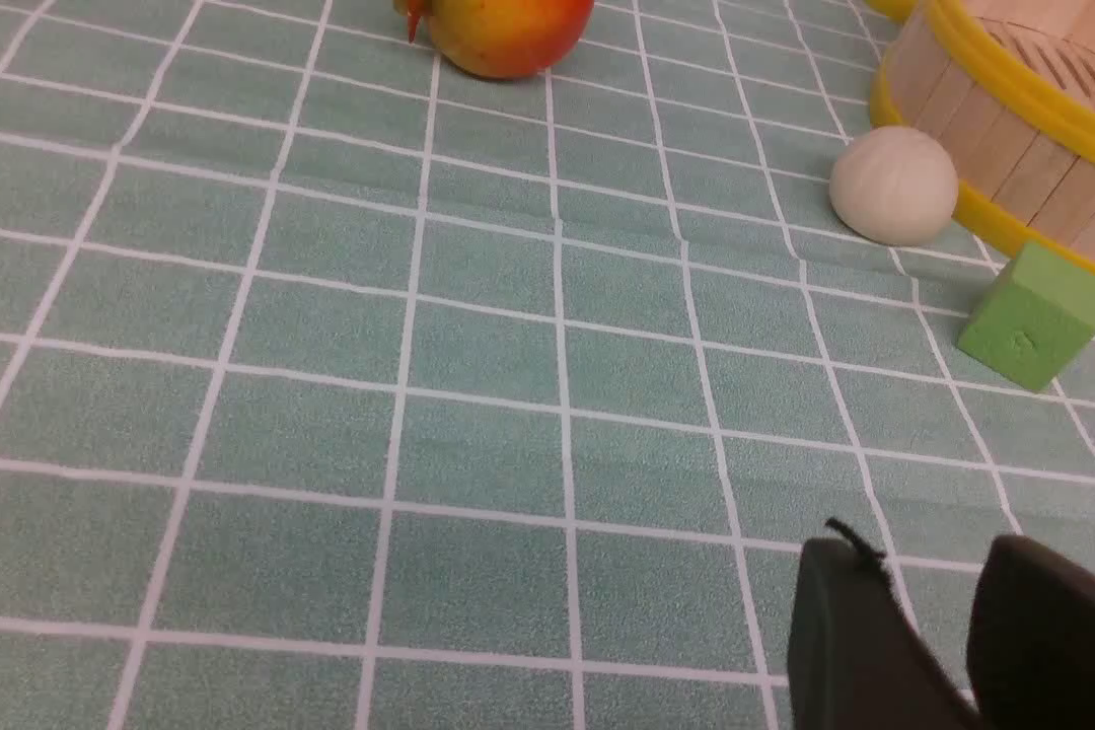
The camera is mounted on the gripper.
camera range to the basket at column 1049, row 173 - 37.3 centimeters.
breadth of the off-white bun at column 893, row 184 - 5.0 centimeters.
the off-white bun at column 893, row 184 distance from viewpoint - 36.0 centimeters.
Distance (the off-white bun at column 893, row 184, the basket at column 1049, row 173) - 6.9 centimeters.
